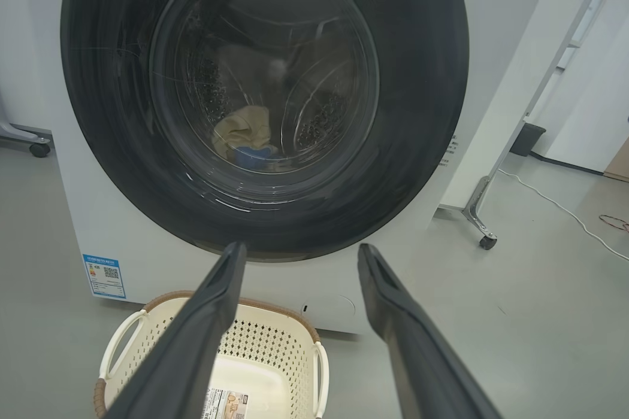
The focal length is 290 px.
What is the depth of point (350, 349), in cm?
62.1
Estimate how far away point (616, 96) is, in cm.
275.3
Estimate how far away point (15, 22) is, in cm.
80.3
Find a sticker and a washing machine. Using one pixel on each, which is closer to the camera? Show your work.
Sticker: pixel (104, 274), depth: about 53.8 cm
Washing machine: pixel (194, 156), depth: about 43.5 cm
Comparison: 43.5 < 53.8
Answer: washing machine
